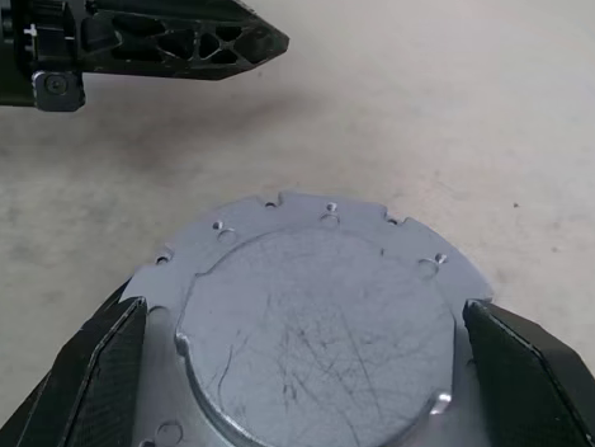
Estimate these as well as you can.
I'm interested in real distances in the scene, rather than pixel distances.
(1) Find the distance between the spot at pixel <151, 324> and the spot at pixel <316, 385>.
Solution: 3.5 cm.
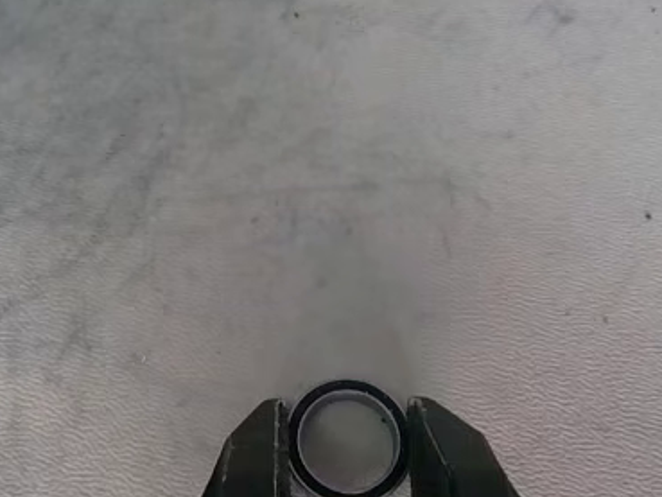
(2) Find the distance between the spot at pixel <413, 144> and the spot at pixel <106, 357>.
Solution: 6.6 cm.
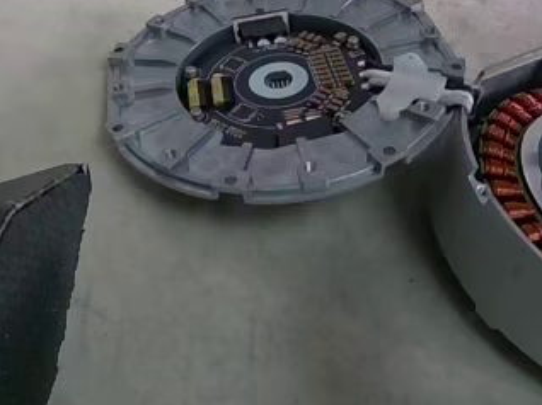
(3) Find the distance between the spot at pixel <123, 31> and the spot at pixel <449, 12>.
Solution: 10.0 cm.
